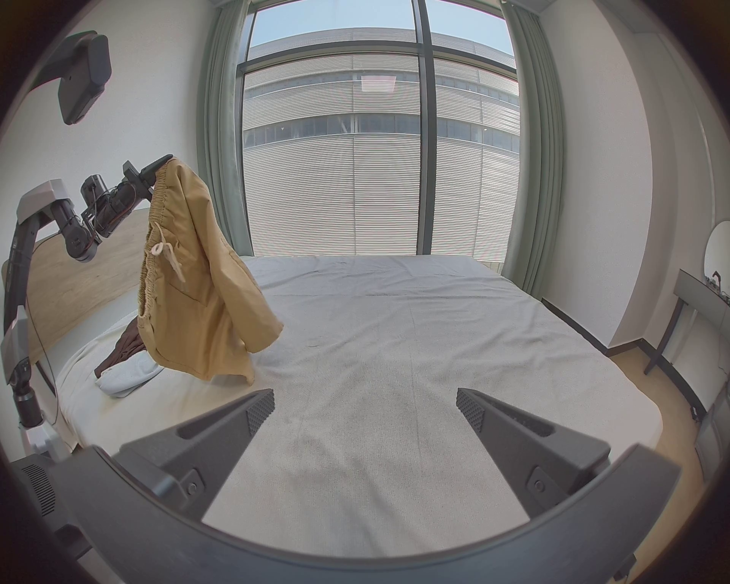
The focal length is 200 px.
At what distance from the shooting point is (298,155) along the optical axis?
1250mm

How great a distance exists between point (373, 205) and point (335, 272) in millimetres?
690

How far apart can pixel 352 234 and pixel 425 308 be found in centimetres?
100.2

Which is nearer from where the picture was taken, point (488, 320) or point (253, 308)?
point (253, 308)

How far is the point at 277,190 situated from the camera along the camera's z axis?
134.6 cm

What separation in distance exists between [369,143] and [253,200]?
1007 mm

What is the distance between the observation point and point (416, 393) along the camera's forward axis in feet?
1.170

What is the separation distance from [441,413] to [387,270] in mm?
823

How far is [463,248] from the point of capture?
141.1 centimetres

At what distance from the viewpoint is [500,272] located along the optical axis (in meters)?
1.441

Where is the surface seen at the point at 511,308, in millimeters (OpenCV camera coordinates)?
(577, 63, 658)

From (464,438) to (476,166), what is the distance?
1.608 m

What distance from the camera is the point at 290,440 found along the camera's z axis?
0.275 meters

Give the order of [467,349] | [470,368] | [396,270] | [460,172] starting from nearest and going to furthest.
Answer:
[470,368]
[467,349]
[396,270]
[460,172]

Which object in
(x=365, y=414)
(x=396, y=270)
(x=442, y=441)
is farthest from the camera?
(x=396, y=270)

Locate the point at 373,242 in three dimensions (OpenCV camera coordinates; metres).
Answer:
(0.073, -0.392, 1.508)

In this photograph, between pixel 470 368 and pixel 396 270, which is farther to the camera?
pixel 396 270

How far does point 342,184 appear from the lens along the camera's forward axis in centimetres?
134.3

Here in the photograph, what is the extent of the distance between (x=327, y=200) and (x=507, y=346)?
141.8 cm

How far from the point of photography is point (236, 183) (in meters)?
1.171

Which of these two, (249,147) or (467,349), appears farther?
(249,147)

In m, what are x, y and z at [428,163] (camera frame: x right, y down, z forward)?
(0.435, -0.871, 1.152)

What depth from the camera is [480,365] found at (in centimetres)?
40.6
